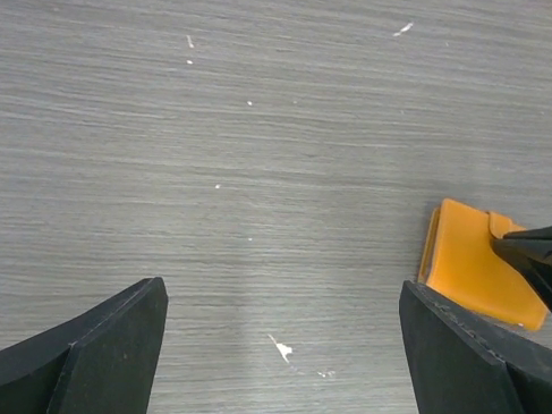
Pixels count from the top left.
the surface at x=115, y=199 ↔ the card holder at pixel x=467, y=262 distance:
26.3cm
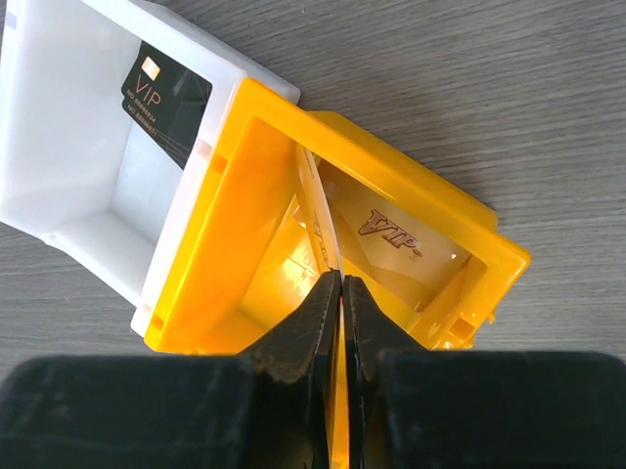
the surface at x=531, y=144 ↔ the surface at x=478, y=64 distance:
4.5cm
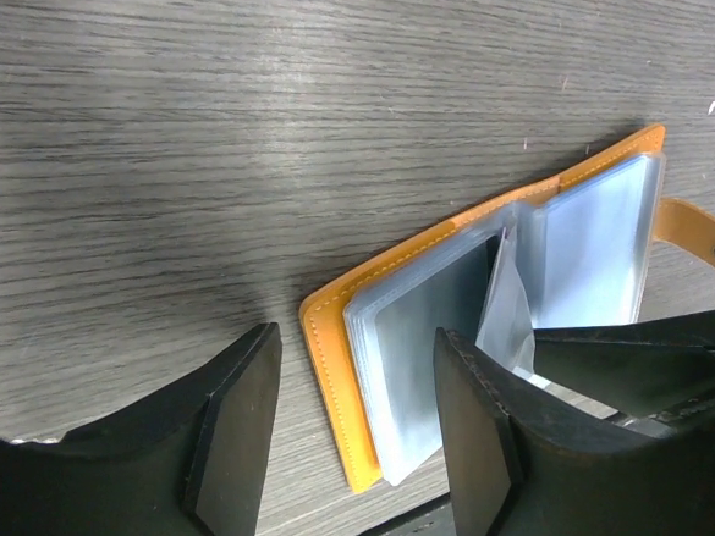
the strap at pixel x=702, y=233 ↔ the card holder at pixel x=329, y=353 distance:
17.5cm
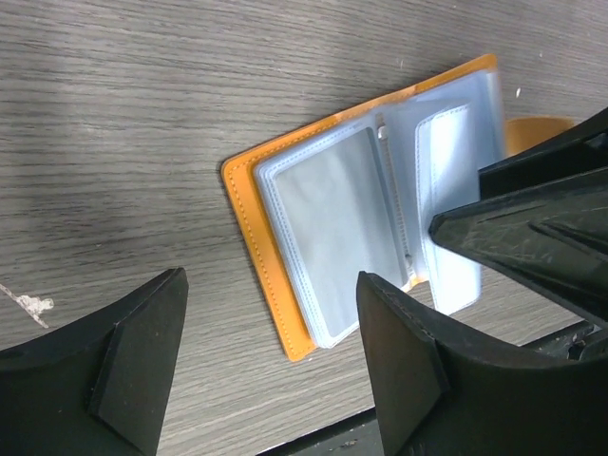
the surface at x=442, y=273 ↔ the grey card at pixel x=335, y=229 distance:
5.0cm
